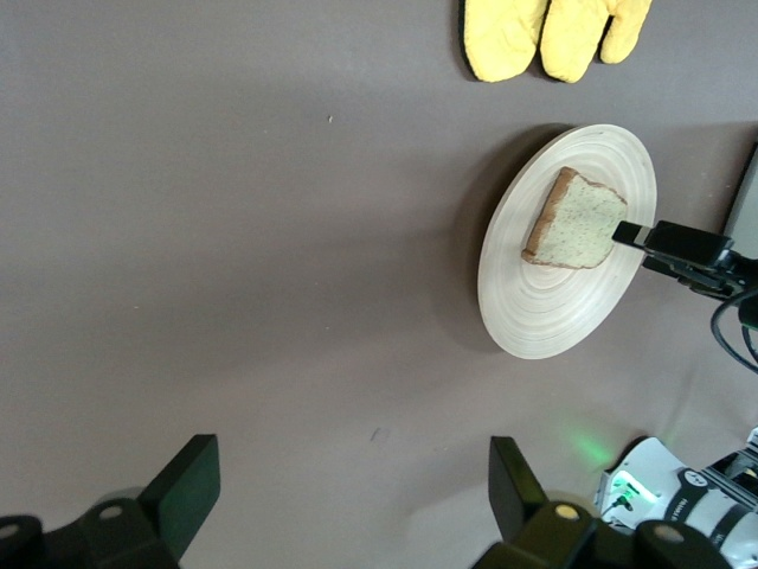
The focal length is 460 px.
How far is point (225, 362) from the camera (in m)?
0.44
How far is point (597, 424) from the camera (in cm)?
85.9
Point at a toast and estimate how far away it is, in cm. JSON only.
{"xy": [580, 218], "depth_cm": 55.7}
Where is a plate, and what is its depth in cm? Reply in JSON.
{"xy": [557, 308], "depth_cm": 62.2}
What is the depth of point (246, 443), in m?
0.49
